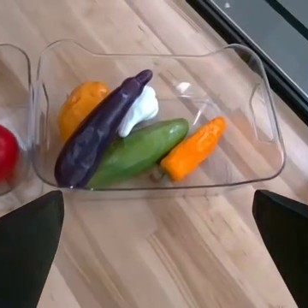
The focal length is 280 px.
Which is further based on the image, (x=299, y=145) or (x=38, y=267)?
(x=299, y=145)

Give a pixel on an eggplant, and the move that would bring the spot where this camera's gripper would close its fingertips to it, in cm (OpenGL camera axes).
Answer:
(100,128), offset (-6.2, 4.7, -19.0)

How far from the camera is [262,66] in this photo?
18.01 inches

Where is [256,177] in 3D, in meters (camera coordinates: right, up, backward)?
(0.143, -0.033, -0.397)

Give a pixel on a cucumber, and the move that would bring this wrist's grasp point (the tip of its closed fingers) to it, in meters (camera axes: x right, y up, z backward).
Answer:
[137,149], offset (-0.025, 0.024, -0.229)

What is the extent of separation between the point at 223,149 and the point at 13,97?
0.309 meters

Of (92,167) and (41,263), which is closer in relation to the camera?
(41,263)

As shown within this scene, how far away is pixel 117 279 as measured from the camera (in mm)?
323

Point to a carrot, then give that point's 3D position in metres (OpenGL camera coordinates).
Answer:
(195, 147), at (0.052, 0.008, -0.359)

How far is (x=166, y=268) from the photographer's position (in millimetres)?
336

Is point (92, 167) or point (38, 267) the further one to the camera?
point (92, 167)

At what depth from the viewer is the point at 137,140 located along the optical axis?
342mm

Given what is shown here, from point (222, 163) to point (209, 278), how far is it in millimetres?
151

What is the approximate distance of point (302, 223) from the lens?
0.271 feet

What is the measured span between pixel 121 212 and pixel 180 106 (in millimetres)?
179

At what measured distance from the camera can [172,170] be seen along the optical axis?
34.8 centimetres

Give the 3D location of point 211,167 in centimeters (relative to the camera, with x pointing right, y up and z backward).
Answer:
(8.0, -1.9, -39.3)

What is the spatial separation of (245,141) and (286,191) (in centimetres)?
8.9

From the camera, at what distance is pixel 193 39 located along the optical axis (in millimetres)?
471

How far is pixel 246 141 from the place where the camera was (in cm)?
41.5
